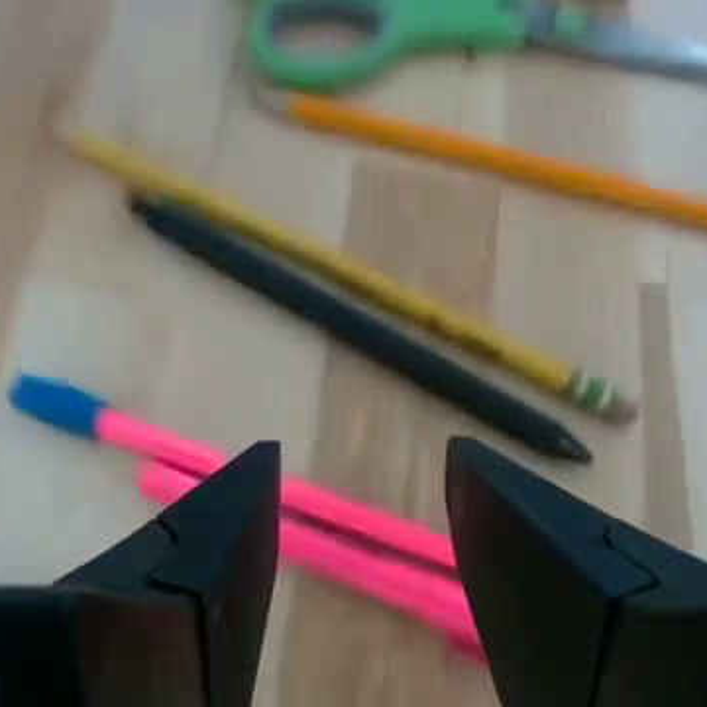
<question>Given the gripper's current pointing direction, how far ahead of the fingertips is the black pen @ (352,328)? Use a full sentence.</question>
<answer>Measured along the approach axis, the fingertips are short of the black pen @ (352,328) by 7.1 cm.</answer>
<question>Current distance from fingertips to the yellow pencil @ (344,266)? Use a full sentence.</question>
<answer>The yellow pencil @ (344,266) sits 8.6 cm from the gripper's fingertips.</answer>
